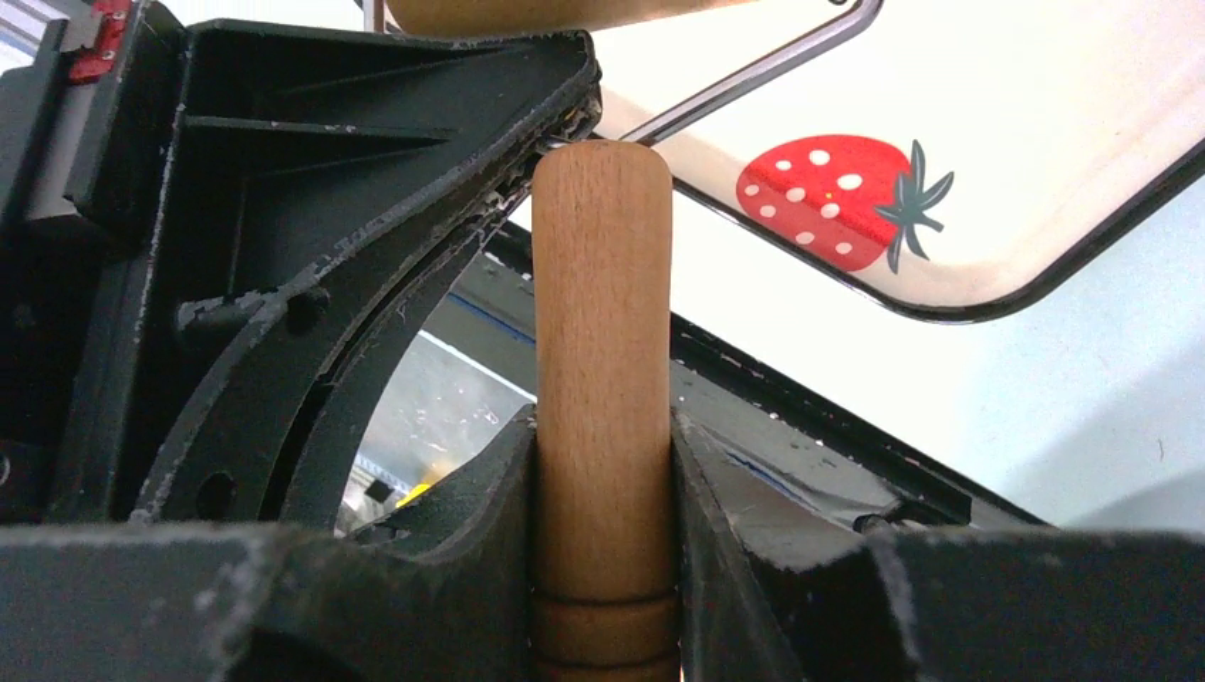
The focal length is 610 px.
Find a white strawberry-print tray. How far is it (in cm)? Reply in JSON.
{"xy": [935, 157], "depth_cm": 23.8}
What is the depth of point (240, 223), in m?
0.121
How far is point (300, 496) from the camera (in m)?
0.119
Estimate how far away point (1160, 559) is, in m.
0.033
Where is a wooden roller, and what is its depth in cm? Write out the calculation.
Pixel: (604, 571)
Edge pixels: (539, 411), (668, 411)
Span in pixels = 668 - 539 = 129 px
Real span: about 2.3 cm
Depth = focal length * real span / span in pixels = 610 * 2.3 / 129 = 10.9 cm
